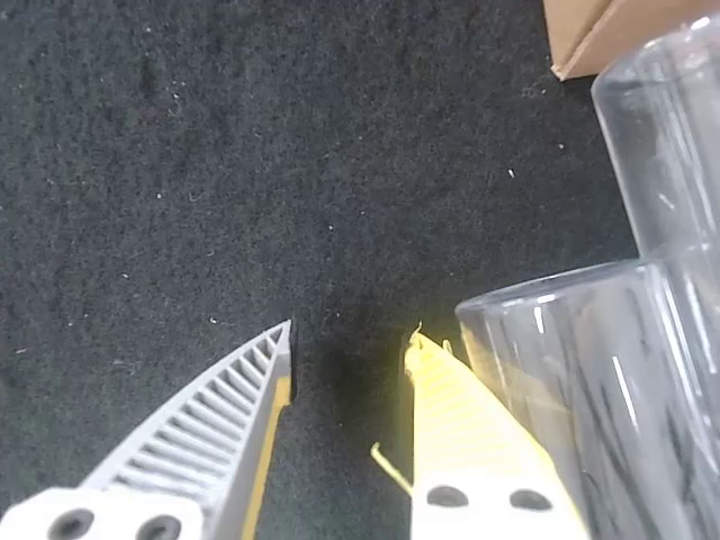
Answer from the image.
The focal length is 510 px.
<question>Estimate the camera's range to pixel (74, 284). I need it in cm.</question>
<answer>16.3</answer>
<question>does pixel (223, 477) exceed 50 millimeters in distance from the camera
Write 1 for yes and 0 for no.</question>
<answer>1</answer>
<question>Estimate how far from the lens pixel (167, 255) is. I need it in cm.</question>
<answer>16.0</answer>
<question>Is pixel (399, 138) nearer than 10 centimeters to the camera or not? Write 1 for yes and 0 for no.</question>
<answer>0</answer>
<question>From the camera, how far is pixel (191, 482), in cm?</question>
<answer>8.3</answer>
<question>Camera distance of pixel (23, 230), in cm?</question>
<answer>16.7</answer>
